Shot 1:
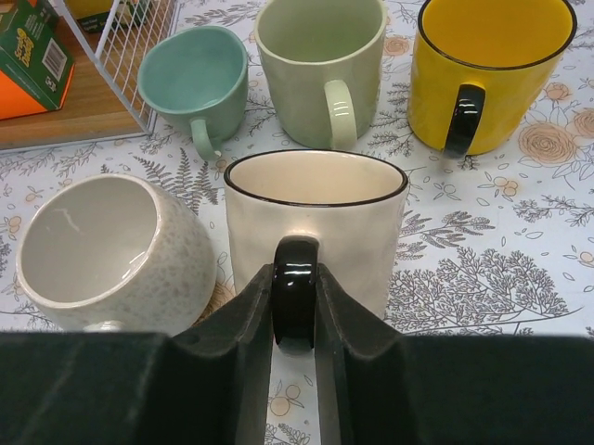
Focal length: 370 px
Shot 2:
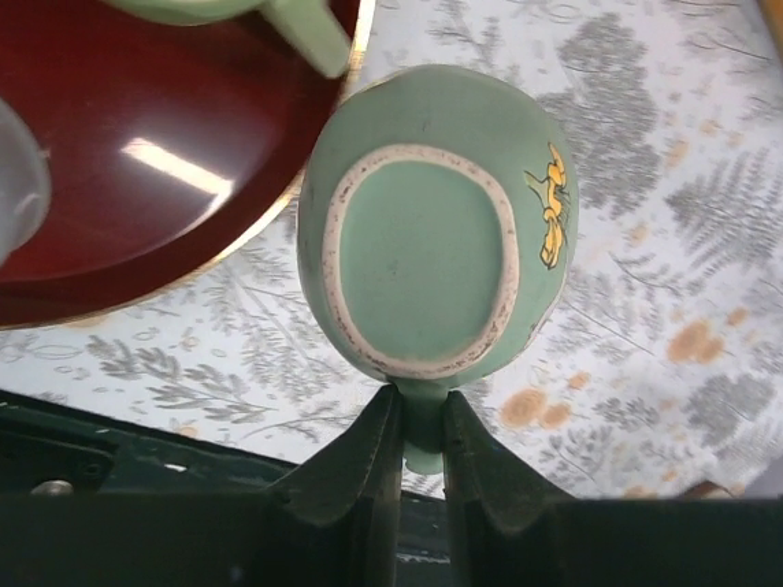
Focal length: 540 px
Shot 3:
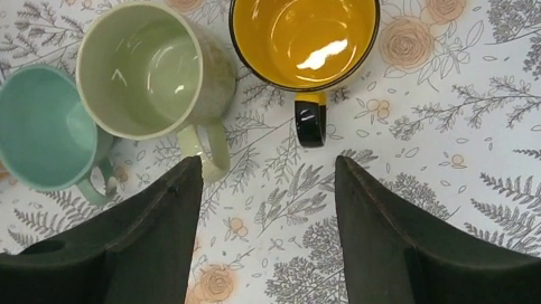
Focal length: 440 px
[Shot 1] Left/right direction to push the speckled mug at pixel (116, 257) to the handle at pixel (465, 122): right.
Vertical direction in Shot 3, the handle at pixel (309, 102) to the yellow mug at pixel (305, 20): up.
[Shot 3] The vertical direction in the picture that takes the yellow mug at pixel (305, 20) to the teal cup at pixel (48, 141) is down.
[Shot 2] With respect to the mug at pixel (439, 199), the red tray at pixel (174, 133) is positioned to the left in the frame.
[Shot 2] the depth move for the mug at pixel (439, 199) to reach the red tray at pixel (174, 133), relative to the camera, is farther
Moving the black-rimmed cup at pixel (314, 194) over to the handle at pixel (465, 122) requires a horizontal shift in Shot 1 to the right.
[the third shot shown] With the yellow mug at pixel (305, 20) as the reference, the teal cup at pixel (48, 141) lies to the left in the picture.
